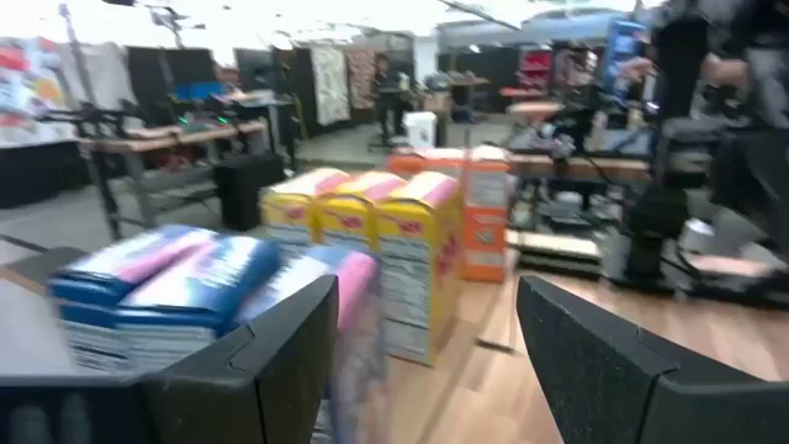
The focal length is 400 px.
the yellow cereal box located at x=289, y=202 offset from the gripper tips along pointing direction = 18.2 cm
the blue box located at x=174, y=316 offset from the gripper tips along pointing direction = 3.3 cm
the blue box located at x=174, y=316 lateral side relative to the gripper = Left
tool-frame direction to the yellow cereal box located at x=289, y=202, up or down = Down
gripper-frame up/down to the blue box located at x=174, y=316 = Down: 2.9 cm
